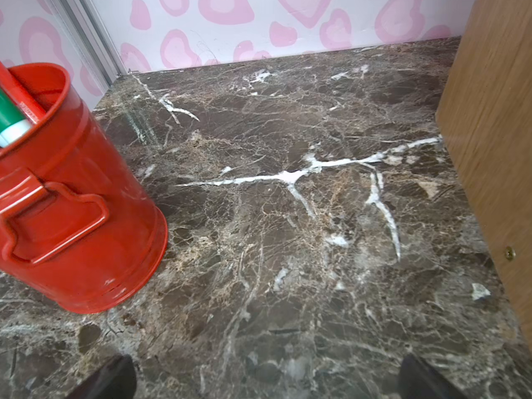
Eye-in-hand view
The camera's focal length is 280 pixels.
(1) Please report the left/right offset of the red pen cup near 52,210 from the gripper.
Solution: left by 3.8 in
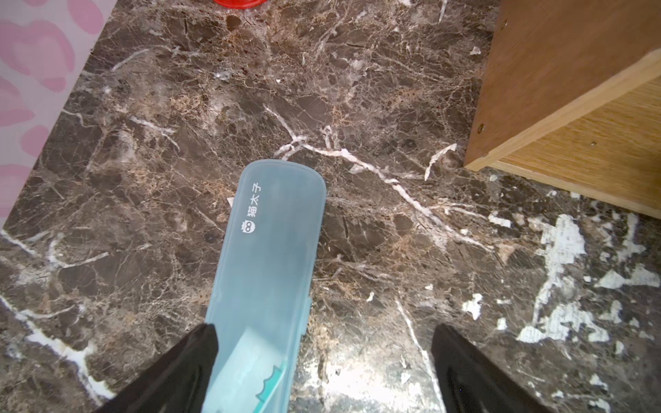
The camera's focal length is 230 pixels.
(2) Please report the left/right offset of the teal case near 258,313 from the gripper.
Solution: left by 1.9 in
